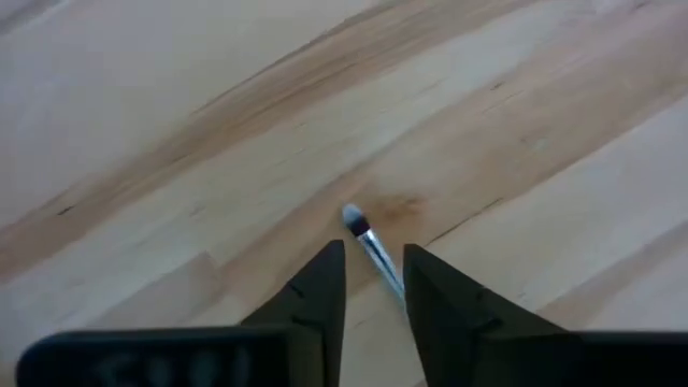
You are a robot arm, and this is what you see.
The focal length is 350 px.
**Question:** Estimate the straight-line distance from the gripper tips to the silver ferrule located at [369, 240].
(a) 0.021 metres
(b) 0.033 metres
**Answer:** (a)

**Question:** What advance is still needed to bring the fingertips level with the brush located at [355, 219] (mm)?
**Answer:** 22 millimetres

